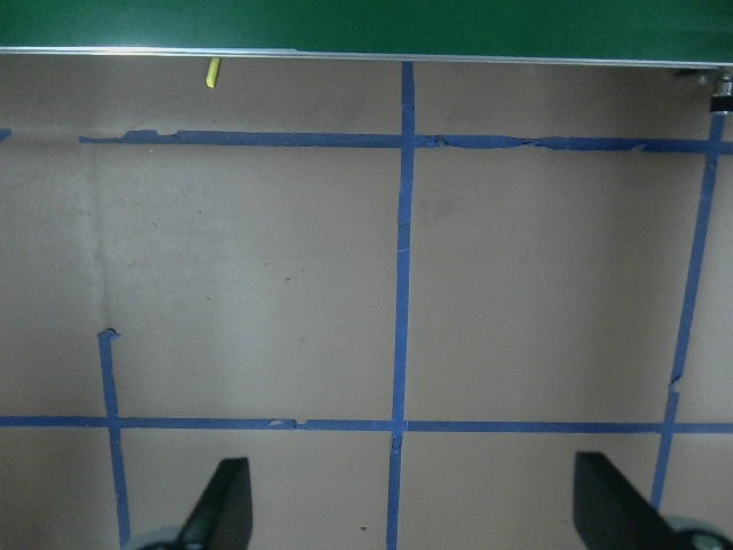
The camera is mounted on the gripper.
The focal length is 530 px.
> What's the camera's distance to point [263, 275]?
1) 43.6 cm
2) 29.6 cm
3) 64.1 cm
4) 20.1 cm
1)
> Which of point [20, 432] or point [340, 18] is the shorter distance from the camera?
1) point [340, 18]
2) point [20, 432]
1)
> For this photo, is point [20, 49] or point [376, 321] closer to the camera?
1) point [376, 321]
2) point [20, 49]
2)
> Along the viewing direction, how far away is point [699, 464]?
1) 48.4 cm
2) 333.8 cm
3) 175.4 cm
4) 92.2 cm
1)
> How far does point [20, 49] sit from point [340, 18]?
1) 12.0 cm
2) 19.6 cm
2)
